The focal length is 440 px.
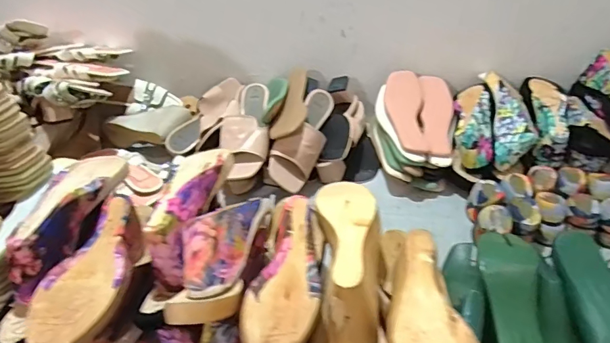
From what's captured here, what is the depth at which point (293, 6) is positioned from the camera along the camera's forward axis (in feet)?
3.24

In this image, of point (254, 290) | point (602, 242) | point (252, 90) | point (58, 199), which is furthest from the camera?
point (252, 90)

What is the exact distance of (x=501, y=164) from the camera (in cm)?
90.7

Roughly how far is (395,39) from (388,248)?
595mm

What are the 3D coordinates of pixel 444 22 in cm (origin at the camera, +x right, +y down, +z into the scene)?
(32.3, -34.6, 102.1)

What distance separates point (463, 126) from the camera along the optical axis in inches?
35.27

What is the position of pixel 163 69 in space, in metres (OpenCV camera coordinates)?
(-0.347, -0.251, 1.081)

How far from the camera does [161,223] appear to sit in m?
0.53

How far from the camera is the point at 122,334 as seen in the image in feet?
1.83

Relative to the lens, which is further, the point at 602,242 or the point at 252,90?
the point at 252,90

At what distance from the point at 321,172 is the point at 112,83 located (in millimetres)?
563

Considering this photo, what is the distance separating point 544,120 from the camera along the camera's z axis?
91.6cm

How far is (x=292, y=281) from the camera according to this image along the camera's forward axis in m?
0.48

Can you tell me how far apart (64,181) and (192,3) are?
1.849 ft

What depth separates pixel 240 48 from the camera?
1.06 metres

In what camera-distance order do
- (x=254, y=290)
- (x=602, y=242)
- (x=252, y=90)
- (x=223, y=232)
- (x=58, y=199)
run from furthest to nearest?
1. (x=252, y=90)
2. (x=602, y=242)
3. (x=58, y=199)
4. (x=223, y=232)
5. (x=254, y=290)

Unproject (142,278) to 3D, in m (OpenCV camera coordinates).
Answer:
(-0.216, 0.143, 0.587)

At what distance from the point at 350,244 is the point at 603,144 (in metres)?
0.63

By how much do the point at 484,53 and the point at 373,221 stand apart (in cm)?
67.7

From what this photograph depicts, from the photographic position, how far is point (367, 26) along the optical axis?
101.6 cm

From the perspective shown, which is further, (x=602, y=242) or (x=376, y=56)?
(x=376, y=56)

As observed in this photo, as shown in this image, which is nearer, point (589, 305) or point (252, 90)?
point (589, 305)

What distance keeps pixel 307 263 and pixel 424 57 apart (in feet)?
2.38
